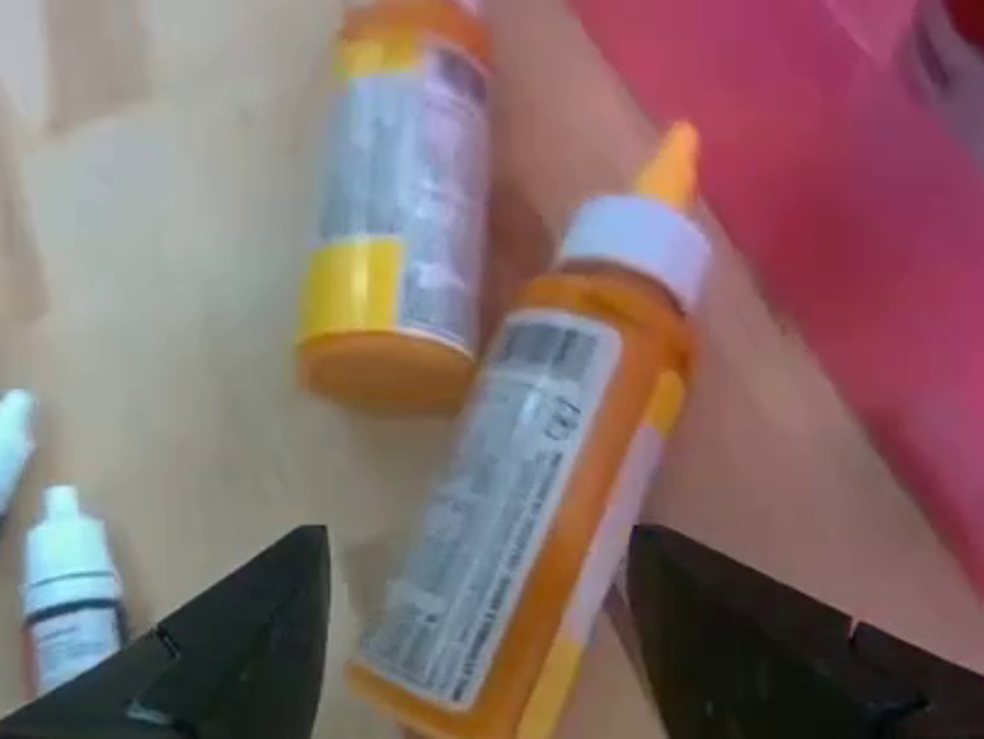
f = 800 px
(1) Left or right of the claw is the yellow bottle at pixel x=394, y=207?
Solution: From what I can see, left.
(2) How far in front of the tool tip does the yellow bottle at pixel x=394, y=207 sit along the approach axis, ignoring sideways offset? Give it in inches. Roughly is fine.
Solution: Approximately 2in.
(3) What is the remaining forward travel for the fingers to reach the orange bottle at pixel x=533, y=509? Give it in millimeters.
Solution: 11mm or so.
